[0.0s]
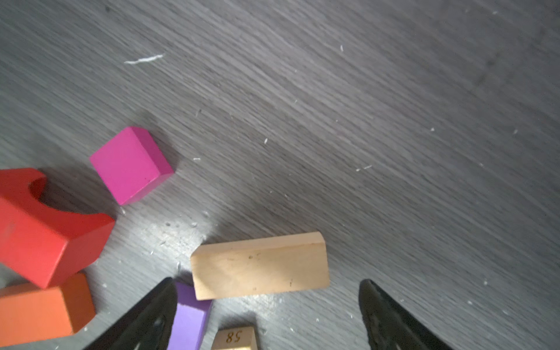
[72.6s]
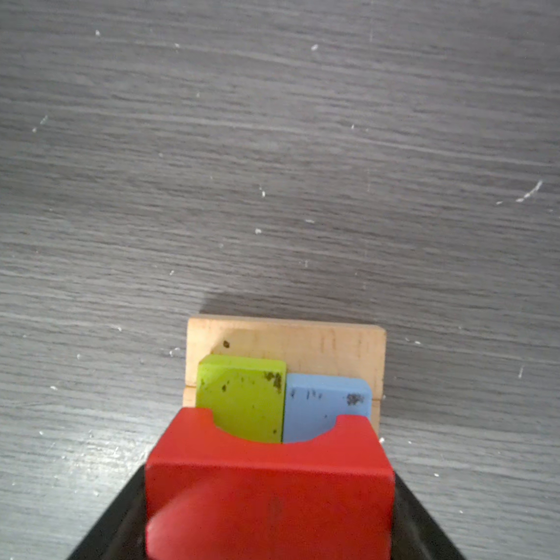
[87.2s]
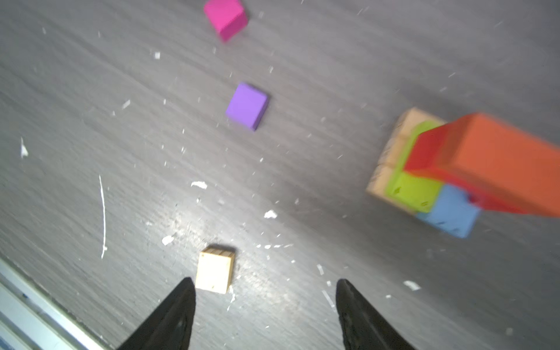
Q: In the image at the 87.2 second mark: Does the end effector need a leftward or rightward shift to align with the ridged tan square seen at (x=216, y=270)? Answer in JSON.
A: {"estimate": "left"}
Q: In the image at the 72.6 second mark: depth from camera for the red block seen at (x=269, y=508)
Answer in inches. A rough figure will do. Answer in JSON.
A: {"estimate_in": 3}
